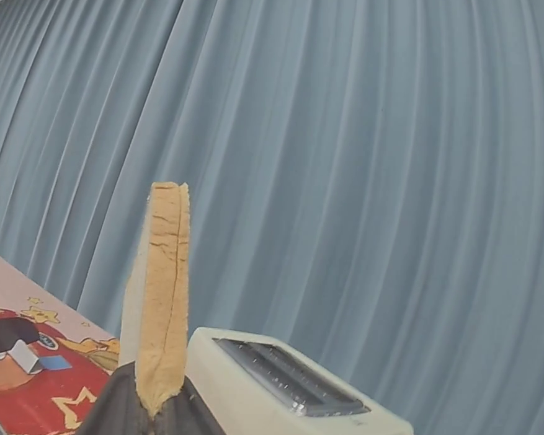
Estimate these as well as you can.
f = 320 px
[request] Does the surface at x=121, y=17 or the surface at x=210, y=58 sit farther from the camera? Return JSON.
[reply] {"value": "surface at x=121, y=17"}
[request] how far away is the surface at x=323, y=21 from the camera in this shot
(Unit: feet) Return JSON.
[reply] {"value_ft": 3.8}
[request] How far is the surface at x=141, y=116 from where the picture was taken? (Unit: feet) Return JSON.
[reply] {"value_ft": 4.1}
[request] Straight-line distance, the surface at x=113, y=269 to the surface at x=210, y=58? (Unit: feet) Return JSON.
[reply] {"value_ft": 3.2}
